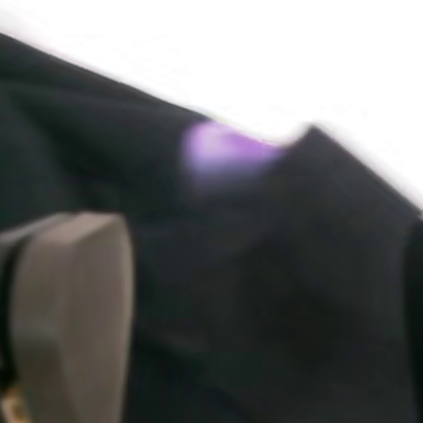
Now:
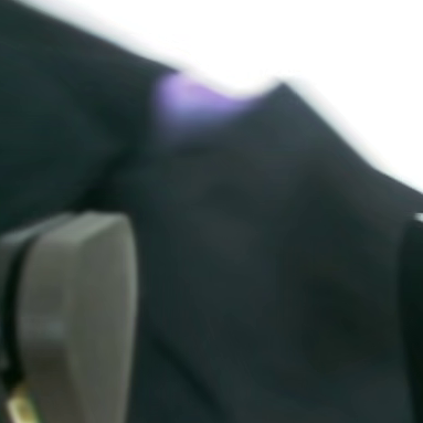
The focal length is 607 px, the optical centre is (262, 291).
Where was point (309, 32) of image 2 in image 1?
out of view
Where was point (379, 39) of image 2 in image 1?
out of view
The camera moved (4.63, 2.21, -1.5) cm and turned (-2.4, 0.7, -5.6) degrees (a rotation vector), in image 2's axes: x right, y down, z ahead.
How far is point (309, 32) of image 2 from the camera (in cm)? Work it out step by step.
Match in image 1: out of view, so can't triangulate
Estimated depth ≈ 23.8 cm
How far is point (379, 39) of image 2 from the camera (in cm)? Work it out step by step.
Match in image 1: out of view, so can't triangulate
Estimated depth ≈ 23.1 cm
